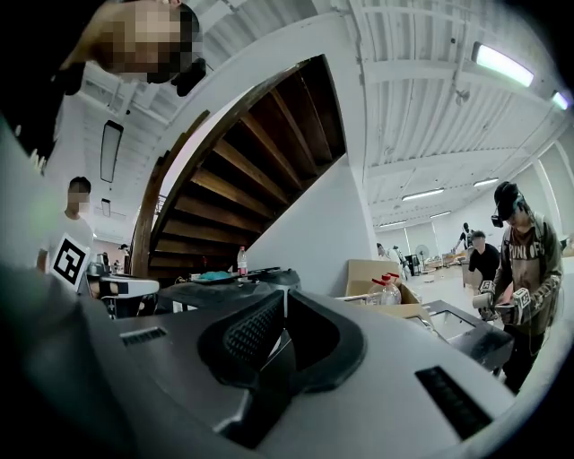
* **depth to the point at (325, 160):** 1.6 m
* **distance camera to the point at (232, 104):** 0.8 m
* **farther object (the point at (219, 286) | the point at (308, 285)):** the point at (308, 285)
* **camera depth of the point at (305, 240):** 1.7 m
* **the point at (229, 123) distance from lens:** 0.7 m
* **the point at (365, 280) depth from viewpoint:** 1.2 m
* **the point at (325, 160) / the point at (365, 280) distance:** 1.5 m
